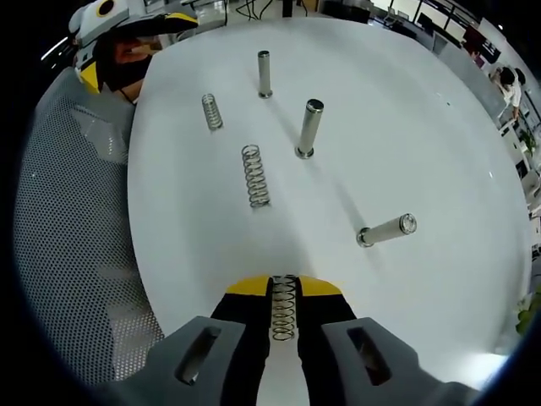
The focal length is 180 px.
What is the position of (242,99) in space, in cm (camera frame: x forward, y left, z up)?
(18.5, 4.2, 11.9)

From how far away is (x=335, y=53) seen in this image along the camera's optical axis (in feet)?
0.78

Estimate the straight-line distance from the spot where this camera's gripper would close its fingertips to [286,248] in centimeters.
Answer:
2.7

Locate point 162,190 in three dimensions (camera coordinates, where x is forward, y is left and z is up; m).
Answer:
(0.147, 0.110, 0.009)

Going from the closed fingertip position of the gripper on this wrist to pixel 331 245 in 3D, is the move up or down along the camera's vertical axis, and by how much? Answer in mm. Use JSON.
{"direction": "up", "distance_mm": 27}

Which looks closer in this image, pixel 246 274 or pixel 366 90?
pixel 246 274

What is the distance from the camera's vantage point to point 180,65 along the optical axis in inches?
9.09

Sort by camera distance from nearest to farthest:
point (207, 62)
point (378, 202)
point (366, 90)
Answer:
point (378, 202)
point (366, 90)
point (207, 62)

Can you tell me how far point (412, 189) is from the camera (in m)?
0.15

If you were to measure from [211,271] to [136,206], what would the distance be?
0.348ft

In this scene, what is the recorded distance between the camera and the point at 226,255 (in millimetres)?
130

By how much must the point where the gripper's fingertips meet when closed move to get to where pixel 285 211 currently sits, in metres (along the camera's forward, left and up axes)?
(0.016, -0.002, 0.053)

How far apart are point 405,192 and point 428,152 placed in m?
0.09

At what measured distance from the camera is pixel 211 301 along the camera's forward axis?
0.12 meters

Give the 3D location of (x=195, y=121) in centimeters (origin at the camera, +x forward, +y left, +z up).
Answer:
(17.5, 9.3, 9.0)

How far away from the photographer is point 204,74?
21.1cm

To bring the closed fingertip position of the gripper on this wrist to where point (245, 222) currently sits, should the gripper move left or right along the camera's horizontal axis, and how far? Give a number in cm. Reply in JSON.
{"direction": "left", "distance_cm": 2.9}

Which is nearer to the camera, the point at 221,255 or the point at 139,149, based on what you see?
the point at 221,255

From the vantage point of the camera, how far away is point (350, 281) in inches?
4.84

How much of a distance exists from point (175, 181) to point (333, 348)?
6.76 inches

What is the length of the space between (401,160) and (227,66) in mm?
275

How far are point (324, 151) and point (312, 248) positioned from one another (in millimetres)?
88

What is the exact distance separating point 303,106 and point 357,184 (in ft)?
0.35

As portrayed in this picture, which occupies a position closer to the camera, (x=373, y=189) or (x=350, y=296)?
(x=350, y=296)

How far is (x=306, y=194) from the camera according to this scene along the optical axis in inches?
5.75

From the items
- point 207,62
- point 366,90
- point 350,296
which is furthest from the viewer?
point 207,62

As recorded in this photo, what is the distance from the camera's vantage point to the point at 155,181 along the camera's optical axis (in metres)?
0.15
